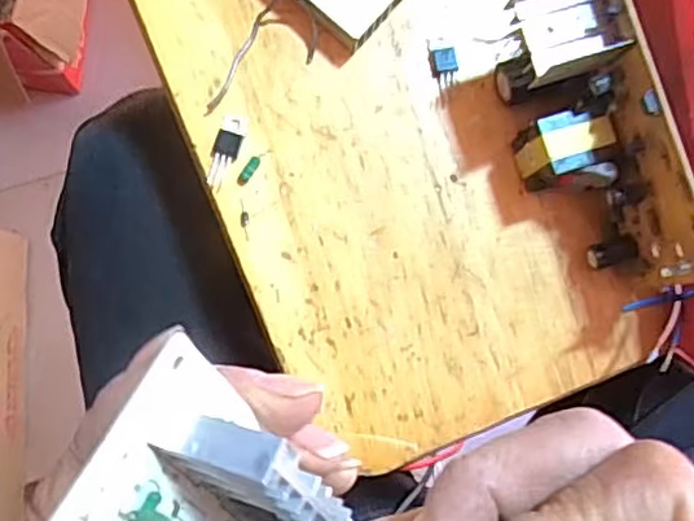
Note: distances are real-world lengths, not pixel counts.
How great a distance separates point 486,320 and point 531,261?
0.099ft

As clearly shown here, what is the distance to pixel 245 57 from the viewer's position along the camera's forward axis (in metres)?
0.303

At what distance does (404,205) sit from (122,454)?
17.7cm

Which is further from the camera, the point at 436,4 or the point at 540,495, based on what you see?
the point at 436,4

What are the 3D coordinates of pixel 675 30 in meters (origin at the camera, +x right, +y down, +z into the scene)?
(0.116, -0.081, 0.265)

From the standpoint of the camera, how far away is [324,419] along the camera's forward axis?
0.964 ft

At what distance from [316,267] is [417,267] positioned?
0.131ft

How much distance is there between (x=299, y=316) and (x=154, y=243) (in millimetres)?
90

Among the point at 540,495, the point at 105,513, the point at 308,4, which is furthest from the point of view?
the point at 308,4

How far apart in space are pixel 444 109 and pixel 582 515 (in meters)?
0.188

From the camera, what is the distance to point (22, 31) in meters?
0.680

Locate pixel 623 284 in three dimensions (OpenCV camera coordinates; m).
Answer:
(0.110, 0.010, 0.298)

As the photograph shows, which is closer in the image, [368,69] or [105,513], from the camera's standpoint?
[105,513]

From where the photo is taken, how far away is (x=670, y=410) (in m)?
0.487

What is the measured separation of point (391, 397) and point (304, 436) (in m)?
0.097

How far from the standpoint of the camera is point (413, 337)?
11.68 inches

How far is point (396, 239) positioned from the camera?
0.981 feet

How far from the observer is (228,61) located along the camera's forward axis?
0.992ft

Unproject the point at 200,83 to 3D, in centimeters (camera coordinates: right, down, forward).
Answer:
(-5.8, -7.0, 30.1)

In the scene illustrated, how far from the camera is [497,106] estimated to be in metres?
0.303

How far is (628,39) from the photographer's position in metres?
0.250

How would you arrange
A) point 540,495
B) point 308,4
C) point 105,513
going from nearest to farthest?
point 105,513 → point 540,495 → point 308,4
